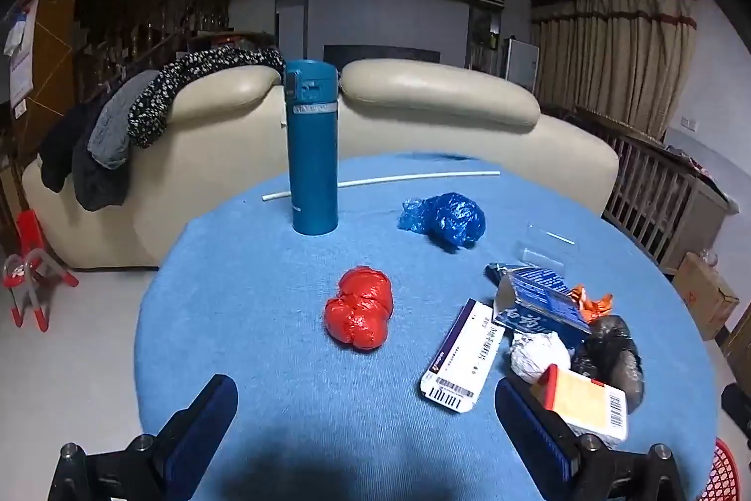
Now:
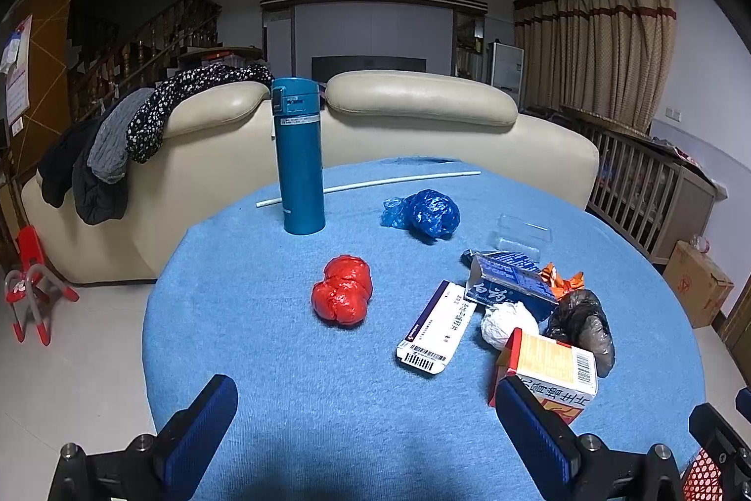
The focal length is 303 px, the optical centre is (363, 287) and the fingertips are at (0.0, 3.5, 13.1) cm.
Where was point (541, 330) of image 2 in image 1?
[571, 361]
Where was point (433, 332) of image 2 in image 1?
[460, 362]
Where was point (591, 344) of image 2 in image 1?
[623, 382]
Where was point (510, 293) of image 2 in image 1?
[543, 320]
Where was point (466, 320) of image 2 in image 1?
[495, 347]
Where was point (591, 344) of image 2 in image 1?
[623, 383]
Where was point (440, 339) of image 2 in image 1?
[468, 370]
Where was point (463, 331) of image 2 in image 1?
[491, 360]
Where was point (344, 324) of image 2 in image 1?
[361, 348]
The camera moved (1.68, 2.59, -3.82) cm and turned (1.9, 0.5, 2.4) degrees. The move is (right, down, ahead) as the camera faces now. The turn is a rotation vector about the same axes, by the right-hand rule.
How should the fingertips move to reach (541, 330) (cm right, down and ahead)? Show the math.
Same point in image 1: (571, 361)
Lens distortion: too large to triangulate
Depth by eye: about 29.9 cm
Right of the camera: about 20.2 cm
Down from the camera: about 4.8 cm
Offset = (right, down, depth) - fingertips = (20.2, 4.8, 29.9) - (0.0, 3.5, 13.1) = (20.2, 1.3, 16.8) cm
Between the fingers? no
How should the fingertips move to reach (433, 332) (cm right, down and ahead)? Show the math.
Same point in image 1: (460, 362)
Lens distortion: too large to triangulate
Depth by eye: about 27.9 cm
Right of the camera: about 6.6 cm
Down from the camera: about 4.3 cm
Offset = (right, down, depth) - fingertips = (6.6, 4.3, 27.9) - (0.0, 3.5, 13.1) = (6.6, 0.8, 14.8) cm
Between the fingers? no
